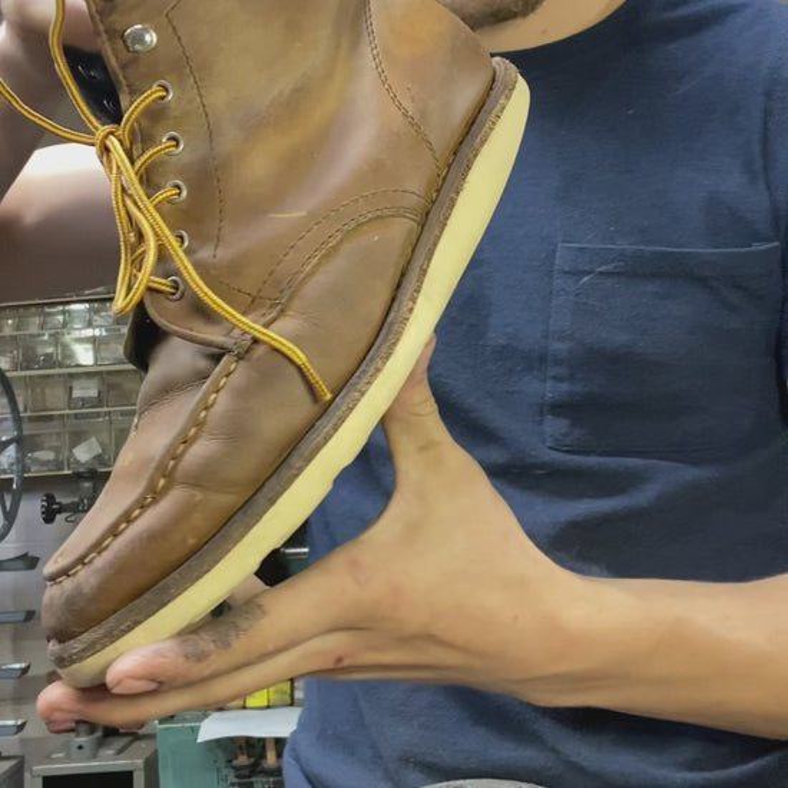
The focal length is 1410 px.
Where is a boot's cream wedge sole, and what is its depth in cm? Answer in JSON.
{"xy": [346, 413], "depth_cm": 52.4}
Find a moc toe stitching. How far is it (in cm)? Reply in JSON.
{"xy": [159, 483], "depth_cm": 50.9}
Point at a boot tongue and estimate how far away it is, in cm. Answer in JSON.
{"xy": [111, 113], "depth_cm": 58.3}
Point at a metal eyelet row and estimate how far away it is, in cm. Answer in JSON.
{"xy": [143, 45], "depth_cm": 53.4}
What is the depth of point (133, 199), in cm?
53.3
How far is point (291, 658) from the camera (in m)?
0.492
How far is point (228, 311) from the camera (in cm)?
52.2
